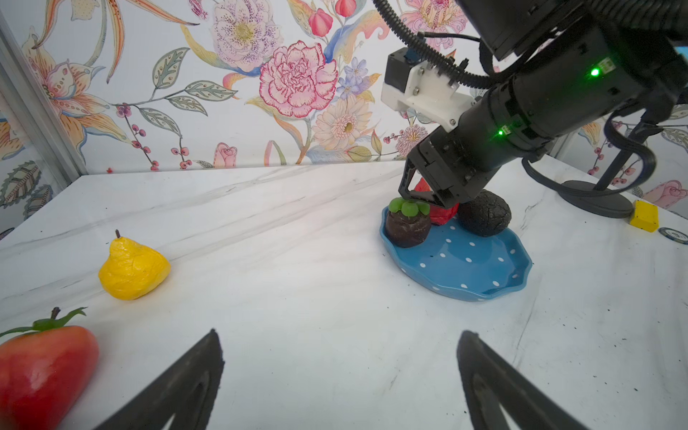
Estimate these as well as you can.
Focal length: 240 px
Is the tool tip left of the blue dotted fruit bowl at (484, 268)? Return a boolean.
true
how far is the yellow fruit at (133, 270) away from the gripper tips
24.7 centimeters
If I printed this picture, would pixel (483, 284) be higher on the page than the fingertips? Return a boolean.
true
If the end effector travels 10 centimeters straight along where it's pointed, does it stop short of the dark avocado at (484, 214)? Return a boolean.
true
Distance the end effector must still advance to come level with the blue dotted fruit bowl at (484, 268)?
18.0 centimeters
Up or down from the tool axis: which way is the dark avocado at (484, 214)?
down
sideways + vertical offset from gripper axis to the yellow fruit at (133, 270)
left 20.3 centimeters / down 6.8 centimeters
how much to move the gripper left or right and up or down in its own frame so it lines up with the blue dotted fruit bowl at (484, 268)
right 18.3 centimeters / down 11.3 centimeters
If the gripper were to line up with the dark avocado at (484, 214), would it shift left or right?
right
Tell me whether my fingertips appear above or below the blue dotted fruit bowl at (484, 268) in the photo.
below
